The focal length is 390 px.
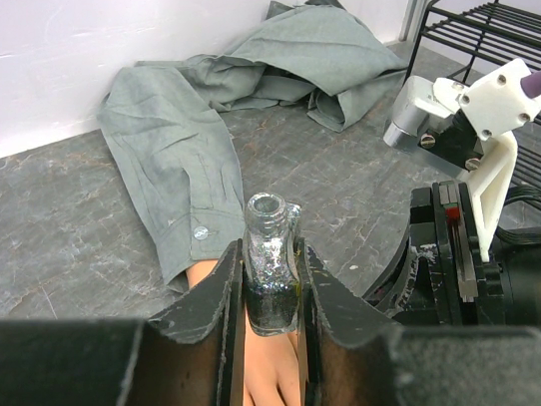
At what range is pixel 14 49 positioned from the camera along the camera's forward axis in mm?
429

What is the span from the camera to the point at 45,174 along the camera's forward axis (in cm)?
44.3

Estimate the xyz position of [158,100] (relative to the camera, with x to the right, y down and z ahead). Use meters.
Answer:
(-0.133, -0.122, 0.464)

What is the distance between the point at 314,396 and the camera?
0.098 meters

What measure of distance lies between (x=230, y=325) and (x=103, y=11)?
1.582 ft

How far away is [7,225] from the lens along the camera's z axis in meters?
0.386

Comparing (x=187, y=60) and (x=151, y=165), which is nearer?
(x=151, y=165)

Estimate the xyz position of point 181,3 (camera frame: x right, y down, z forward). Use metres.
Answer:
(-0.116, -0.260, 0.508)

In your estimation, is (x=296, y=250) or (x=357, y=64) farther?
(x=357, y=64)

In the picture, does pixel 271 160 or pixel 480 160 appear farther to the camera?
pixel 271 160

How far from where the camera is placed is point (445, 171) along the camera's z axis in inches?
6.28

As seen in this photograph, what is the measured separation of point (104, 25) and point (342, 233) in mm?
374

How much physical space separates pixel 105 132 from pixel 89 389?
48.4 cm

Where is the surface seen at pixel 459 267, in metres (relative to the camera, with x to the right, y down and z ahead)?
(0.077, 0.027, 0.158)

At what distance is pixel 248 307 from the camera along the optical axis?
0.394 feet

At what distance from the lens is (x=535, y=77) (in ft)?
0.384

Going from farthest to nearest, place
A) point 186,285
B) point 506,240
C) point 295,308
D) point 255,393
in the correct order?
point 186,285
point 255,393
point 506,240
point 295,308

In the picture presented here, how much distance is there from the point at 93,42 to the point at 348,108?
12.89 inches

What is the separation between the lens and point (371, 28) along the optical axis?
2.482ft

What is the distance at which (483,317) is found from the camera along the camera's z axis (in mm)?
159

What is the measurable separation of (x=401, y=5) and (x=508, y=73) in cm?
76.2

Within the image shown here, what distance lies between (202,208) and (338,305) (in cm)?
26.4

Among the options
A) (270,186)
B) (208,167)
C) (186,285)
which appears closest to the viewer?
(186,285)
